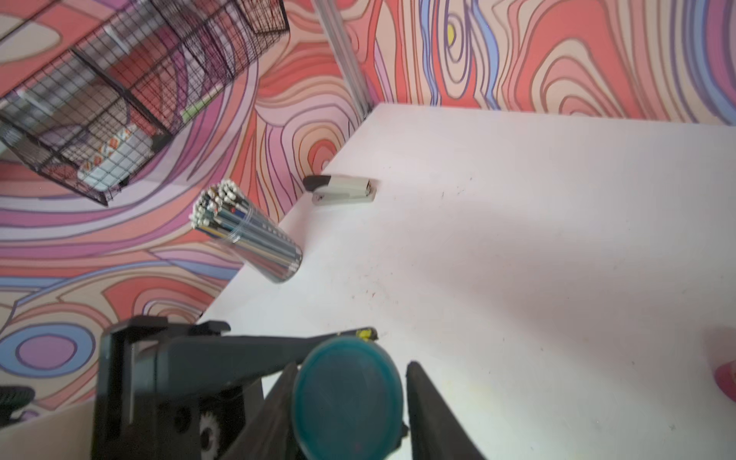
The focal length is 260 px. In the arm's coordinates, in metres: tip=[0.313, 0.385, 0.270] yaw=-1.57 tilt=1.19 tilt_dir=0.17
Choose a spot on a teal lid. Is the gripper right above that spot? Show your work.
Teal lid: pixel (345, 398)
Where the gripper would land: (357, 376)
Error right in the picture ~ 0.004 m
Error up in the picture ~ -0.009 m
Picture right, in the arm's axes = (cos(yaw), sin(yaw)) = (cos(-1.57), sin(-1.57)) = (0.001, -1.000)
Picture up, in the arm's axes = (-sin(yaw), cos(yaw)) = (1.000, 0.001)
Move = error right * picture right + error up * picture up = 0.004 * (0.001, -1.000) + (-0.009) * (1.000, 0.001) = (-0.009, -0.004) m
New position = tip + move = (0.313, 0.385) + (-0.009, -0.004) = (0.304, 0.381) m
Length of the move = sqrt((-0.009)**2 + (-0.004)**2) = 0.010 m
Lined up (within 0.02 m)? 0.010 < 0.02, so yes
